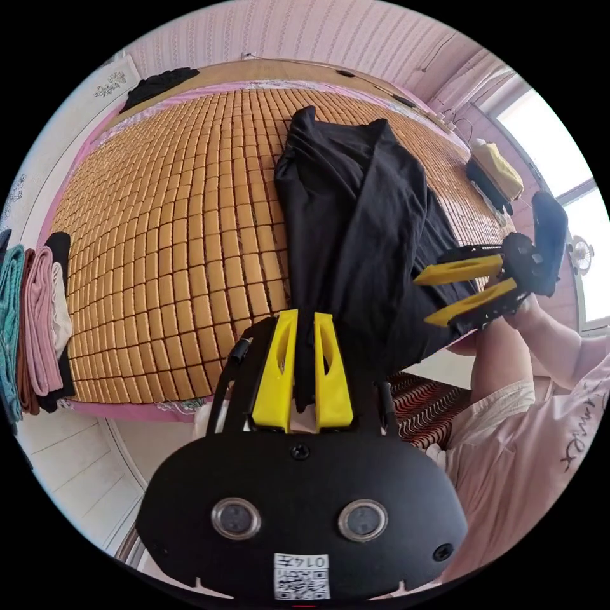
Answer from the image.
How do the surface at (218, 361) and the surface at (380, 316) compare, which is closer to the camera?

the surface at (218, 361)

The surface at (436, 416) — depth? I need it in cm.

26.8 cm

What's the distance from my viewpoint to the surface at (196, 297)? I need it in cm.

17.4 cm

Distance from camera to the surface at (230, 267): does it exceed 8.6 cm? Reply YES or NO.

YES

Please report the distance between the lens and the surface at (353, 192). I need it in cm.

21.6 cm

Compute the norm of the vector from the surface at (218, 361) to the surface at (196, 297). I need it in cm.

7.3 cm

